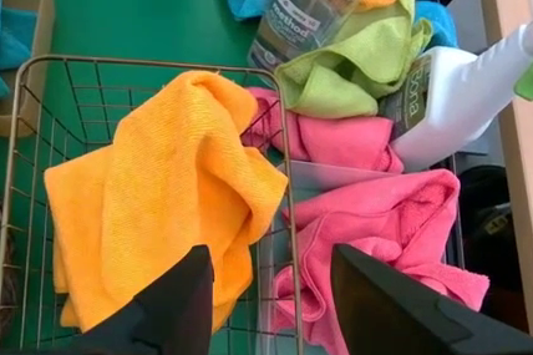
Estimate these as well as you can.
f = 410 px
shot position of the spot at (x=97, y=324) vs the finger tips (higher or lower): lower
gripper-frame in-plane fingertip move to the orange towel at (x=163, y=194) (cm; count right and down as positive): (-6.3, 5.1)
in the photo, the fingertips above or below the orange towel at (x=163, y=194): below
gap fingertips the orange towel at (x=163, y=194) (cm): 21.9
